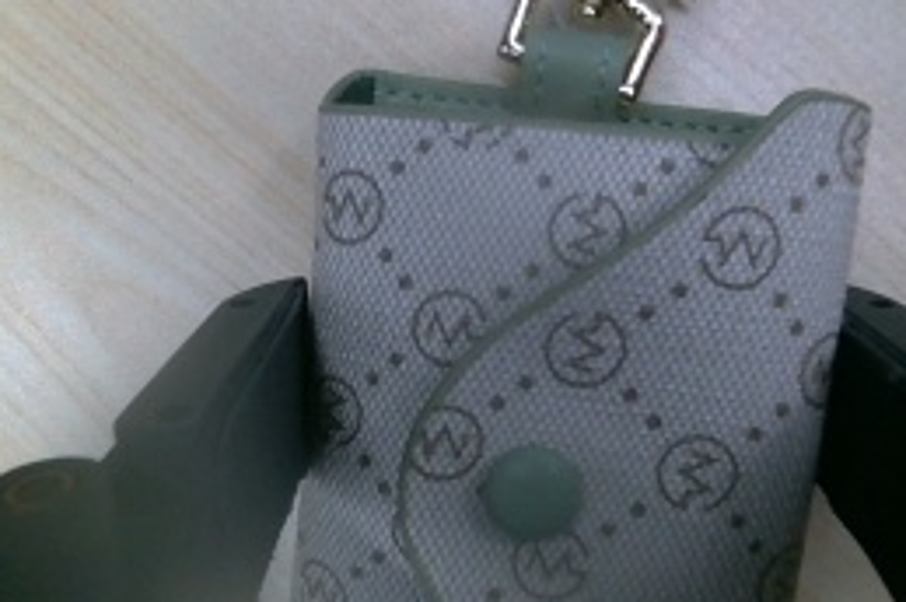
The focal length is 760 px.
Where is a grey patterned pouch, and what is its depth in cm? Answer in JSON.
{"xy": [582, 257], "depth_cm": 7.7}
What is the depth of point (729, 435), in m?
0.072
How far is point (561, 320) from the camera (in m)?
0.080
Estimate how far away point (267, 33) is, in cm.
10.7
